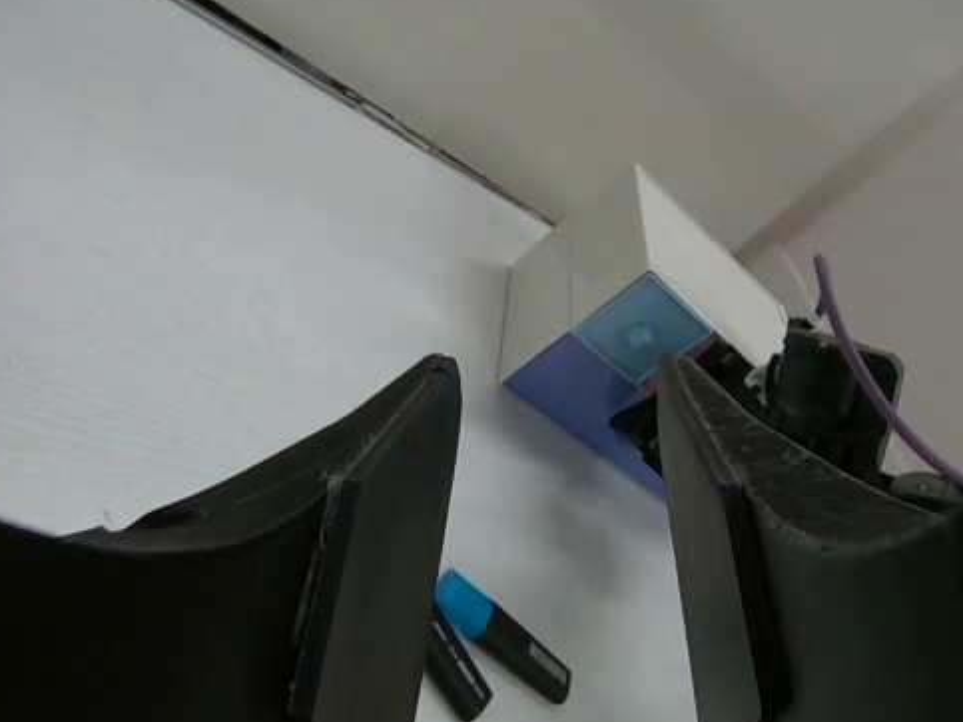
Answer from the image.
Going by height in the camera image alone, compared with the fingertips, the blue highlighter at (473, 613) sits lower.
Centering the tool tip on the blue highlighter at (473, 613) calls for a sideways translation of 5.8 cm to the left.
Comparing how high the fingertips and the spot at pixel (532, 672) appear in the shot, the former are higher.
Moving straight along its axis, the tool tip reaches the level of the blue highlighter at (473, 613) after 5.0 cm.
